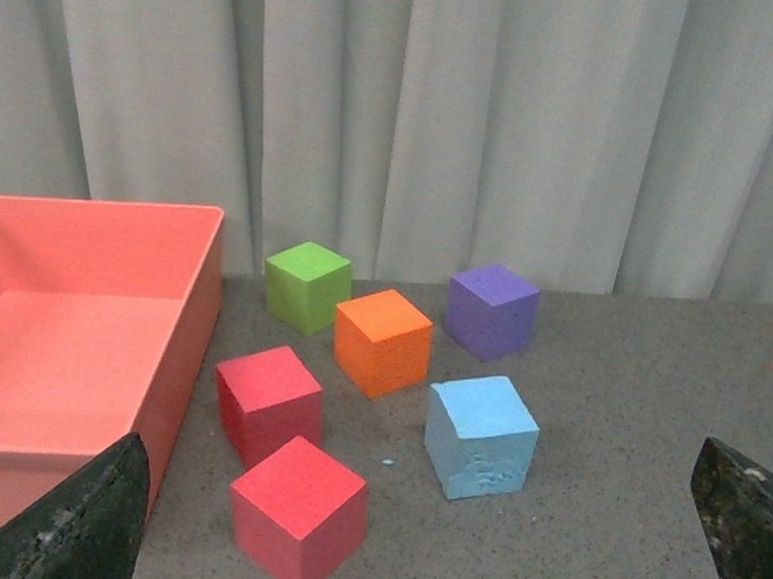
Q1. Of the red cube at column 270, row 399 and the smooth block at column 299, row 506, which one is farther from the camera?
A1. The red cube

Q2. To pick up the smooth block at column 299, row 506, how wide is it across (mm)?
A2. Around 80 mm

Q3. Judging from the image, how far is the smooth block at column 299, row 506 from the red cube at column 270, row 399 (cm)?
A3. Around 9.8 cm

